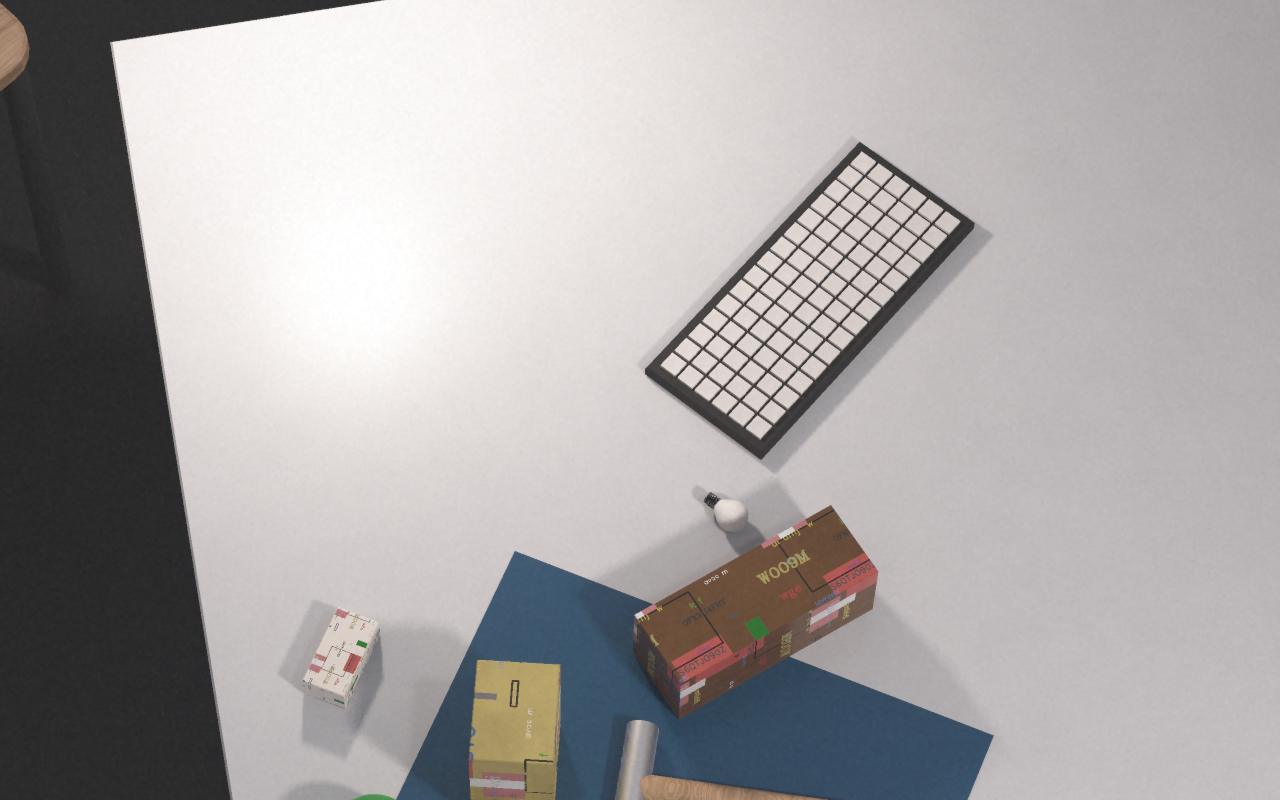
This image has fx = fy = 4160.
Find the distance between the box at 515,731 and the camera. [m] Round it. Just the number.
3.3
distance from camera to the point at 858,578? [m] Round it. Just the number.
3.5
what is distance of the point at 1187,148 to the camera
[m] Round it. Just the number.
3.7
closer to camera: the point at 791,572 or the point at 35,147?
point at 791,572
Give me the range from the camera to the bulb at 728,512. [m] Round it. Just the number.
3.5
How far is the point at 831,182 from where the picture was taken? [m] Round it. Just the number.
3.7
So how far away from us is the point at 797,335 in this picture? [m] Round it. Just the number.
3.6
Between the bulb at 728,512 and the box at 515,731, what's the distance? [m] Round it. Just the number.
0.3
